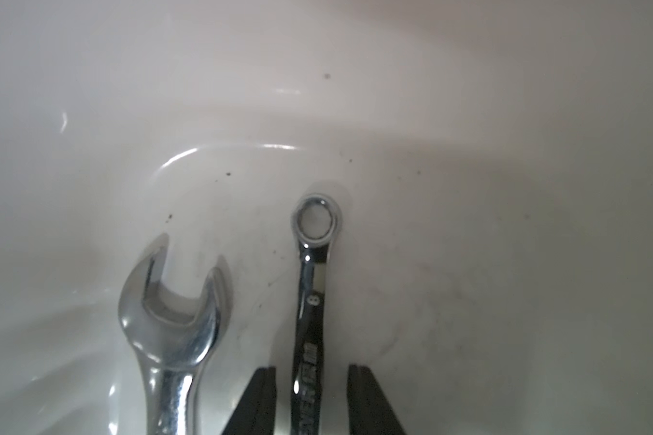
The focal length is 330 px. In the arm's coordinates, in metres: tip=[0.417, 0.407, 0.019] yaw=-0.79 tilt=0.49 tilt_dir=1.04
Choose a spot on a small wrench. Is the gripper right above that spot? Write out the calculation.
Small wrench: pixel (309, 313)
Spot straight below the gripper: (306, 385)
Offset right in the image ~ 0.001 m
Offset up in the image ~ 0.020 m
Image right, in the arm's axes = (cos(yaw), sin(yaw)) = (cos(-0.79), sin(-0.79)) = (0.704, -0.710)
Image up, in the arm's axes = (-sin(yaw), cos(yaw)) = (0.710, 0.704)
Move = offset right * image right + offset up * image up = 0.001 * (0.704, -0.710) + 0.020 * (0.710, 0.704) = (0.015, 0.013) m
Goal = tip + move = (0.417, 0.407) + (0.015, 0.013) = (0.432, 0.420) m
Length of the move = sqrt(0.015**2 + 0.013**2) = 0.01985 m
Lined up (within 0.02 m)? 0.01985 < 0.02, so yes
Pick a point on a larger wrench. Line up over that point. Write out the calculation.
Larger wrench: pixel (169, 338)
Spot straight below the gripper: (306, 385)
Offset right in the image ~ -0.042 m
Offset up in the image ~ 0.012 m
Image right, in the arm's axes = (cos(yaw), sin(yaw)) = (cos(-0.79), sin(-0.79)) = (0.704, -0.710)
Image up, in the arm's axes = (-sin(yaw), cos(yaw)) = (0.710, 0.704)
Move = offset right * image right + offset up * image up = -0.042 * (0.704, -0.710) + 0.012 * (0.710, 0.704) = (-0.021, 0.038) m
Goal = tip + move = (0.417, 0.407) + (-0.021, 0.038) = (0.396, 0.445) m
Length of the move = sqrt((-0.021)**2 + 0.038**2) = 0.043 m
Lined up before the move (within 0.02 m)? 0.043 >= 0.02, so no
